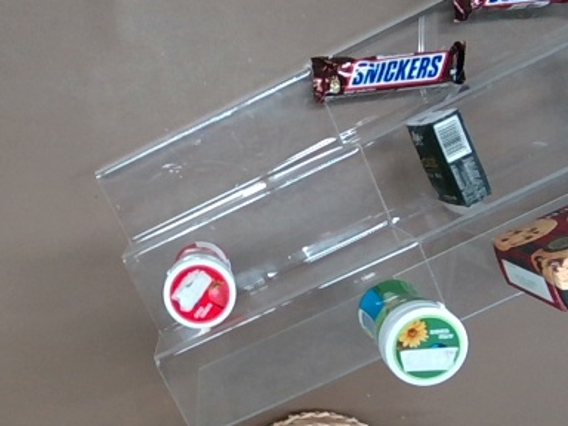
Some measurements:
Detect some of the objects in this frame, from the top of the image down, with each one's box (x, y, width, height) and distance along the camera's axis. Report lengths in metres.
snickers bar: [311, 41, 153, 61]; 0.498 m
small black box: [407, 109, 84, 98]; 0.440 m
red white plastic container: [163, 241, 74, 87]; 0.403 m
green white plastic container: [358, 280, 111, 106]; 0.356 m

